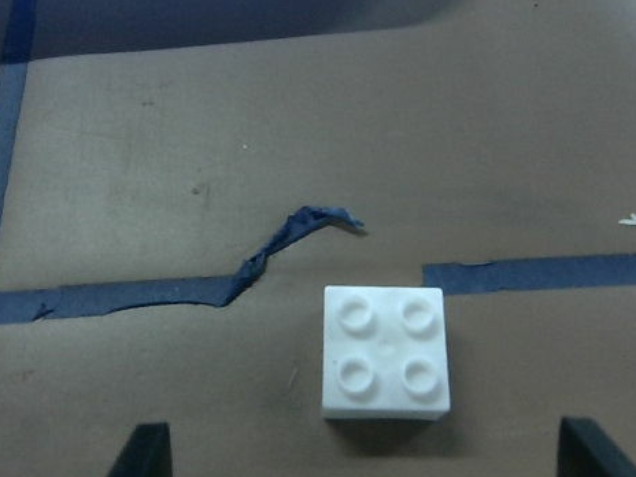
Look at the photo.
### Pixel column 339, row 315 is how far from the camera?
around 16.6 centimetres

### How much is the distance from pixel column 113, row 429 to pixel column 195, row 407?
around 2.3 centimetres

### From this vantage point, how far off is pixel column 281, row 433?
around 17.6 centimetres

